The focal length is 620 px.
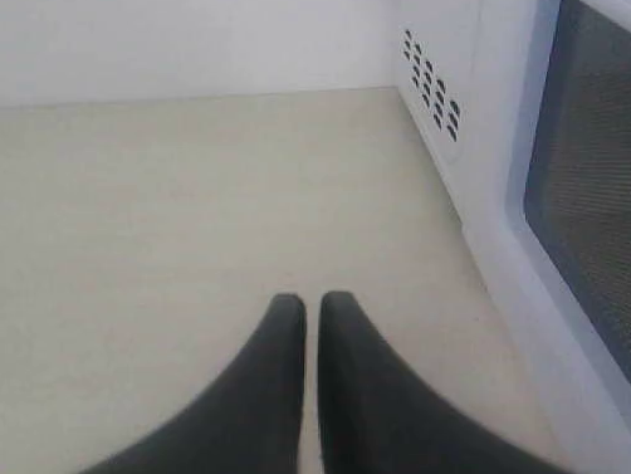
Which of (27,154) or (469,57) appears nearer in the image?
(469,57)

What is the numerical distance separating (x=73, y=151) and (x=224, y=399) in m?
0.540

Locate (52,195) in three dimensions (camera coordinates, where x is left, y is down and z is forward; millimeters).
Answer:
(216, -34, 509)

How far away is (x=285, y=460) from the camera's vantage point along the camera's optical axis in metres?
0.062

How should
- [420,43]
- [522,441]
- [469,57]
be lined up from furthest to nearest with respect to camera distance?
[420,43] > [469,57] > [522,441]

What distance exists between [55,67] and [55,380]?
0.364 meters

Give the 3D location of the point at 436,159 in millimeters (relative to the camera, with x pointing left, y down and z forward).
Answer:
(-94, -61, 478)

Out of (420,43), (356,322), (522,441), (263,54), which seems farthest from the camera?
(263,54)

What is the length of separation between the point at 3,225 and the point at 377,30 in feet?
1.236

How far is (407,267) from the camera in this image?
0.422 m

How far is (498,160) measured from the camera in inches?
13.64

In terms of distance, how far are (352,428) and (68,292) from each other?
1.249 feet

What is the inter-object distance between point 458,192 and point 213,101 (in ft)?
1.040

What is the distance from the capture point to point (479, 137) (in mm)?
370

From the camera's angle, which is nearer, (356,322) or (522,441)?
(356,322)

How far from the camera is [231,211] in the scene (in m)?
0.481

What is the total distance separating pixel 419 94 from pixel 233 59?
0.201m

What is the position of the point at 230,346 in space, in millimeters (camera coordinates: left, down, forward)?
(50, 64, 370)

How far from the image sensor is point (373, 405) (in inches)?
3.03

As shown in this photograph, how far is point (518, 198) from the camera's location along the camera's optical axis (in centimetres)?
35.8

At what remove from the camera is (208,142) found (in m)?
0.572

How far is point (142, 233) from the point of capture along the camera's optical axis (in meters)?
0.464

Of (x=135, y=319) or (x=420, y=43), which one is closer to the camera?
(x=135, y=319)
